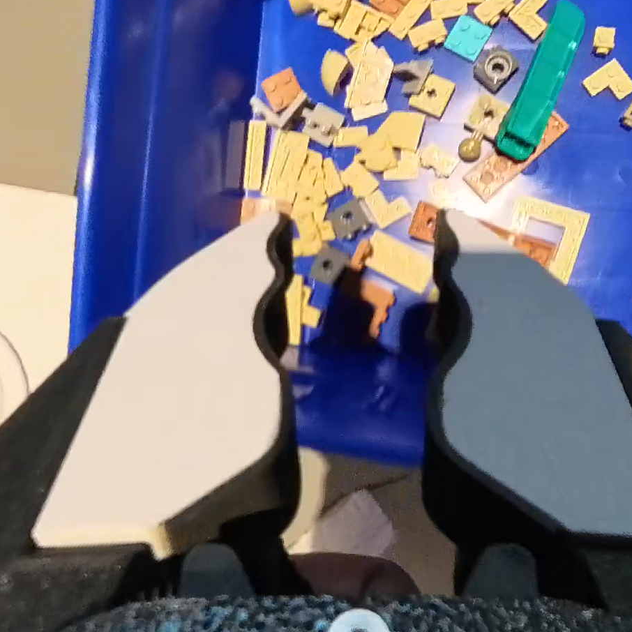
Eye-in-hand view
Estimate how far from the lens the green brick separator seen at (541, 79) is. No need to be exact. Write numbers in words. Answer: two hundred twenty-four millimetres
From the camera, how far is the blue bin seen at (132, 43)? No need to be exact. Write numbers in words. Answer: one hundred eighty-six millimetres
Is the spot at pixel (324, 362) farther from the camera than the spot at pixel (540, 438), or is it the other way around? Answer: the spot at pixel (324, 362)
